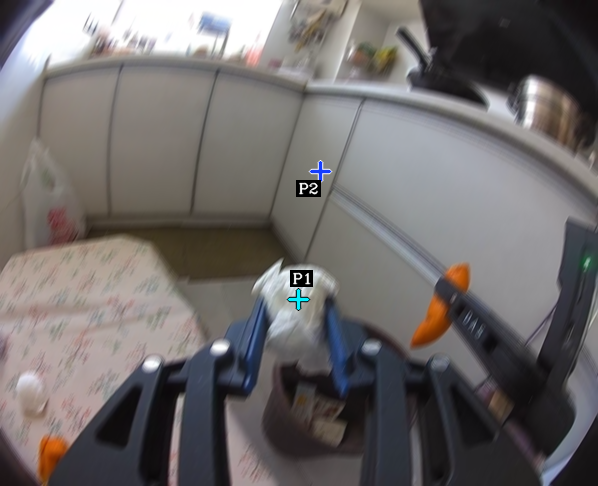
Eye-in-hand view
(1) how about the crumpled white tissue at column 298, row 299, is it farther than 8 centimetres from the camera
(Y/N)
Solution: Y
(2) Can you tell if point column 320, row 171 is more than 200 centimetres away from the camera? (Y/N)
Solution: N
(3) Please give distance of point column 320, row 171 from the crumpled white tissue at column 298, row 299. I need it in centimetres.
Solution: 77.1
